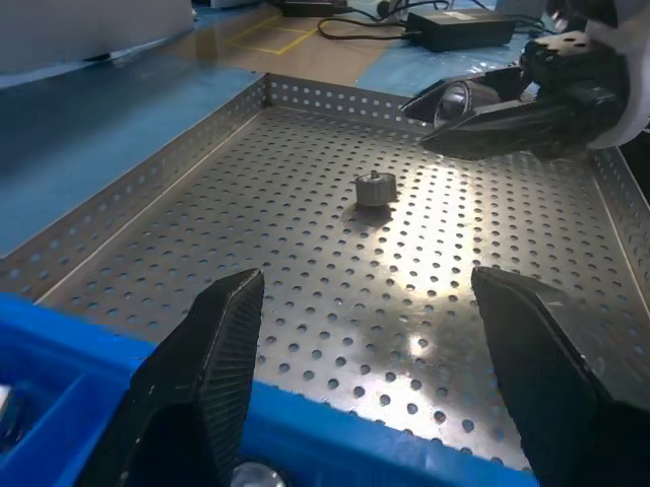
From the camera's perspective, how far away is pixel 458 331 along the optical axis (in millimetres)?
249

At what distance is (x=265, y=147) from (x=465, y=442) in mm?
336

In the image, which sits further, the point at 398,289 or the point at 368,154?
the point at 368,154

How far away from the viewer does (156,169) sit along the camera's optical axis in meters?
0.344

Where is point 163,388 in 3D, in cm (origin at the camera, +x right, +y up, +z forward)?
(-2.6, -2.3, 6.3)

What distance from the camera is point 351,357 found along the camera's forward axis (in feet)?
0.777

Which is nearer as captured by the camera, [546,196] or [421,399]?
[421,399]

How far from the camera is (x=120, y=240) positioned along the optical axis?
30.4cm

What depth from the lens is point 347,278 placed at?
0.286 meters

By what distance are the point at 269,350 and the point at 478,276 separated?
165 millimetres

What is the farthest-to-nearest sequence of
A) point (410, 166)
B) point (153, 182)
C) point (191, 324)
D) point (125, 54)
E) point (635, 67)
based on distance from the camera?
1. point (125, 54)
2. point (410, 166)
3. point (153, 182)
4. point (635, 67)
5. point (191, 324)

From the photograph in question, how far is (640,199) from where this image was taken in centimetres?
31.7

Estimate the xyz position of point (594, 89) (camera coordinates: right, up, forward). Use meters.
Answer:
(0.136, 0.080, 0.198)

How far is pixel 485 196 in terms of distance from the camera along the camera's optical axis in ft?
1.200

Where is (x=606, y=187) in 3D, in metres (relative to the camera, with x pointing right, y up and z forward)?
(0.267, 0.057, 0.371)

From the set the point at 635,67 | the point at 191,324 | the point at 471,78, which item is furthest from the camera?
the point at 471,78

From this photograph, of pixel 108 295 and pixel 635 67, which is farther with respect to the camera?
pixel 108 295

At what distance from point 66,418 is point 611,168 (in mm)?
460

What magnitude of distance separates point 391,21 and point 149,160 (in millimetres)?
735

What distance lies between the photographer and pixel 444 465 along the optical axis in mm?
132

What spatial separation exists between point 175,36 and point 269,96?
1.135 feet

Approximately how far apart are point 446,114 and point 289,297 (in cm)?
15.5

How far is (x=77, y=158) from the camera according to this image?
1.295 feet
